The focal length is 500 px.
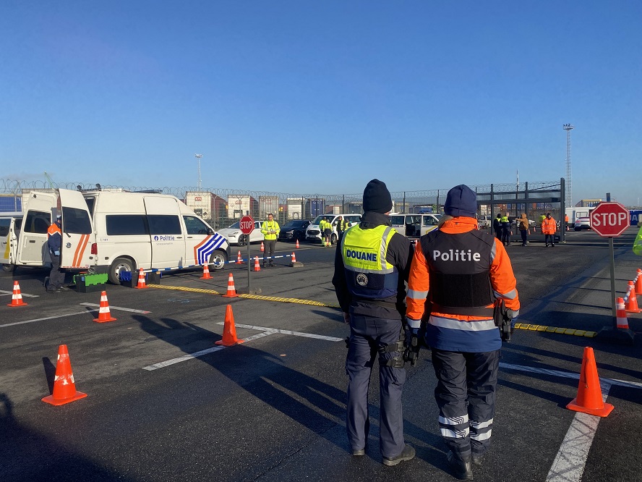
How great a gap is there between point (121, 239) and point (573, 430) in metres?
11.9

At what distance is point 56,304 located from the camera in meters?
11.0

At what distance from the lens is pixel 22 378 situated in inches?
237

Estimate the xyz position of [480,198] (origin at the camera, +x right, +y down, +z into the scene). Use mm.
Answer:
(9482, -2516, 29750)

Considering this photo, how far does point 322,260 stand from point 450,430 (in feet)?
54.9

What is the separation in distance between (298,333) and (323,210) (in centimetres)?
3486

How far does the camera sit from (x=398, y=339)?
3791mm

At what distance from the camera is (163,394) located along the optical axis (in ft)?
17.7

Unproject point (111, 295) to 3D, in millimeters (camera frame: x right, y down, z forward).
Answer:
(-4992, 1302, 11930)

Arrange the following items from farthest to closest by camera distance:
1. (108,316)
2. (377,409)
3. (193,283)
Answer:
(193,283), (108,316), (377,409)

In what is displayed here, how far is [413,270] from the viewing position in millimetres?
3688

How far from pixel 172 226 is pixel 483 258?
41.2ft

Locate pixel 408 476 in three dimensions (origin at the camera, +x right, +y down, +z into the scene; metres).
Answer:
(0.64, 1.71, 3.64)

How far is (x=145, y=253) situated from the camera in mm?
14008

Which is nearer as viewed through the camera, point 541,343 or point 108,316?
point 541,343

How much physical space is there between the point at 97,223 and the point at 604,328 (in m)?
11.5

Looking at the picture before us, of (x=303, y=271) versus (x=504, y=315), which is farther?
(x=303, y=271)

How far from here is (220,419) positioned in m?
4.71

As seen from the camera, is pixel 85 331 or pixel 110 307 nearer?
pixel 85 331

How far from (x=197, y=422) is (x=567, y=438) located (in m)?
3.26

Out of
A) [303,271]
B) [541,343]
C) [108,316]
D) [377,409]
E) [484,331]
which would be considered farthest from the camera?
[303,271]

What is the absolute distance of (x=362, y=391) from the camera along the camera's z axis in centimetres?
383

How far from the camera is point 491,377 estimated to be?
11.9ft
